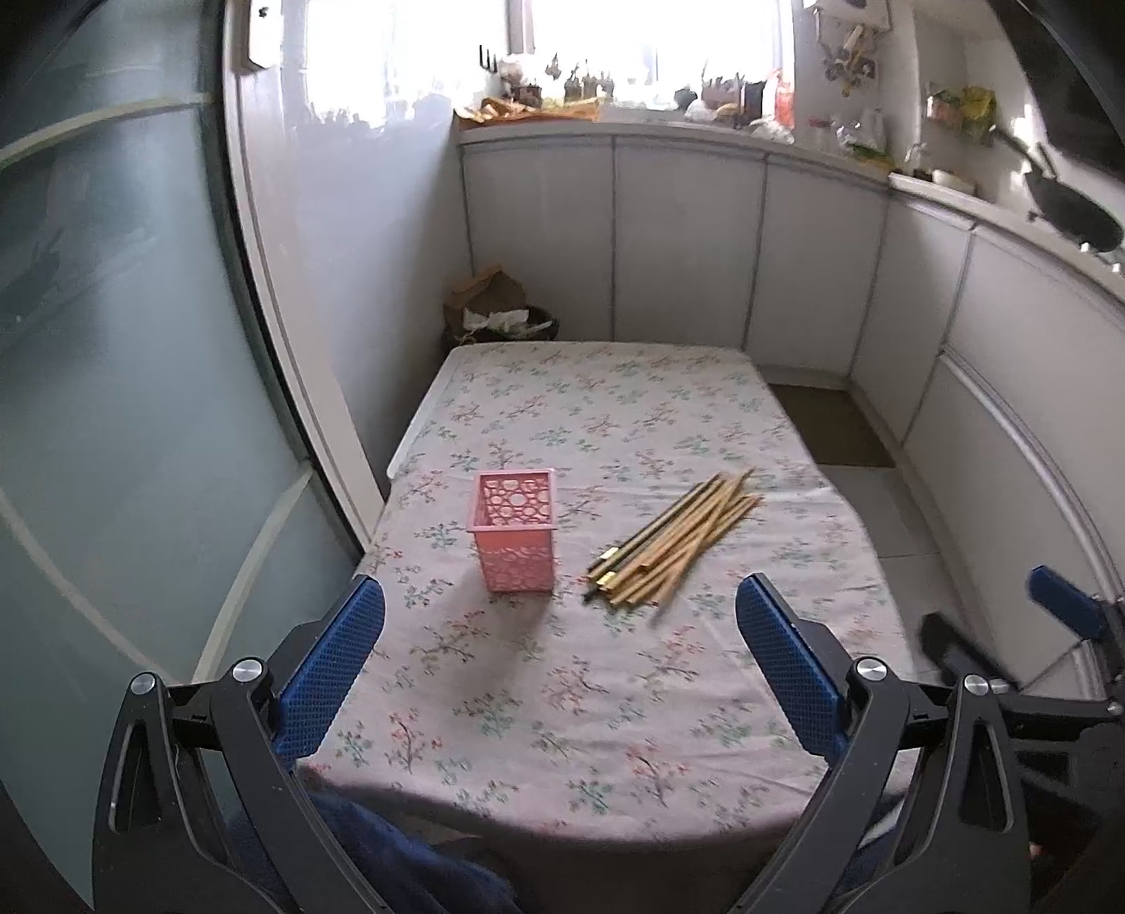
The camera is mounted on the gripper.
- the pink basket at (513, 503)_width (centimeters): 7.0
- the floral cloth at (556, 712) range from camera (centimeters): 32.4
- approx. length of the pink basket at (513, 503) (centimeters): 11.9
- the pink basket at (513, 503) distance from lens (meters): 0.428
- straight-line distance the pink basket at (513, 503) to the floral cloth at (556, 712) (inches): 8.1
